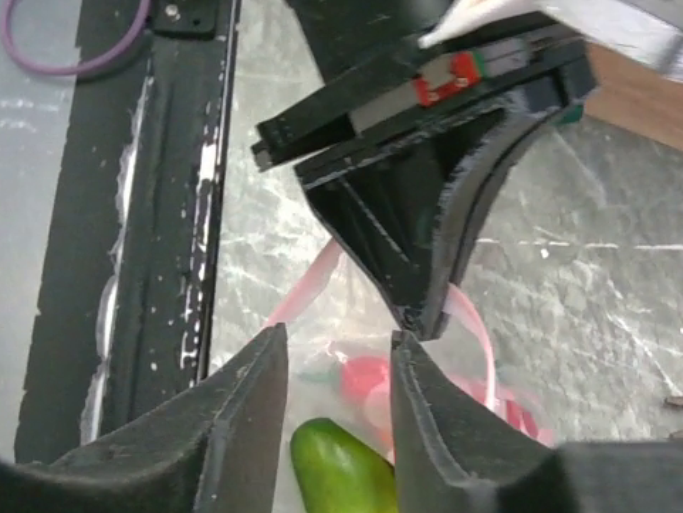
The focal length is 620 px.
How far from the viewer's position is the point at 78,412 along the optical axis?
0.420m

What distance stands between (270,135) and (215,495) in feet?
0.512

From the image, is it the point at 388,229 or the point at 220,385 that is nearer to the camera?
the point at 220,385

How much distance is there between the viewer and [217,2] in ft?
1.782

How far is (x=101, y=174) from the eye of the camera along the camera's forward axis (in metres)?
0.483

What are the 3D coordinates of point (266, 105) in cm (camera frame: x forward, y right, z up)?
(51.8, -6.2, 12.5)

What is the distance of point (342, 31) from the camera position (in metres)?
0.189

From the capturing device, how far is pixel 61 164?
0.484m

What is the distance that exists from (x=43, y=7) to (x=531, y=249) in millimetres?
458

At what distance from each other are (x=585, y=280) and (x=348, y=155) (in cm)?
33.5

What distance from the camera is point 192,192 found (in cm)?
48.5

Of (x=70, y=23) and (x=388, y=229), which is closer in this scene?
(x=388, y=229)

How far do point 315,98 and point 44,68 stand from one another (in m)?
0.405

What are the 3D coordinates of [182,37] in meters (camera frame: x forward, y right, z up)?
(0.531, -0.135, 0.186)

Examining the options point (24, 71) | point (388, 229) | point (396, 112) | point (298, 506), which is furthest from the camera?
point (24, 71)

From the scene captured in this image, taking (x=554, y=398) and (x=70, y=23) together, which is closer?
(x=554, y=398)

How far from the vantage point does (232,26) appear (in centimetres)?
53.9

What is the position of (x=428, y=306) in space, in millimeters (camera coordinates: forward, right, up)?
(239, 34, -19)

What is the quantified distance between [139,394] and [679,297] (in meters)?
0.417

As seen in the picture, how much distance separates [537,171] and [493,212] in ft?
0.185

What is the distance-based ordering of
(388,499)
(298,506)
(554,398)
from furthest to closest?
1. (554,398)
2. (298,506)
3. (388,499)

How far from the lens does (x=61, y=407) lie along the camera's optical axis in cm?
42.1

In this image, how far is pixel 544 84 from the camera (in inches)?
6.77
